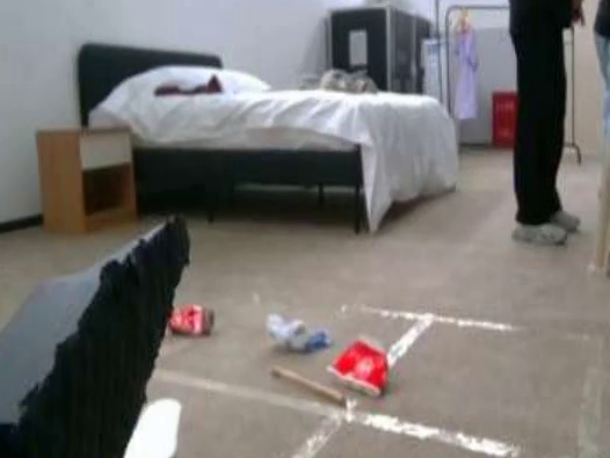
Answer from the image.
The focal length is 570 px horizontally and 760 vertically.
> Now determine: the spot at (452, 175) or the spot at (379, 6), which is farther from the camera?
spot at (379, 6)
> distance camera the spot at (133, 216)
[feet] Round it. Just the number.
12
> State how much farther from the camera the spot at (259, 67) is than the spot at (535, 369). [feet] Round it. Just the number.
13
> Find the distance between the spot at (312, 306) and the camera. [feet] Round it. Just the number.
6
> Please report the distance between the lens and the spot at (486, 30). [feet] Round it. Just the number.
22
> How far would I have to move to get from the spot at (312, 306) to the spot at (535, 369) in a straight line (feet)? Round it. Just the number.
3
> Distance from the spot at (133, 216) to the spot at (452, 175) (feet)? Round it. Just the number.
7
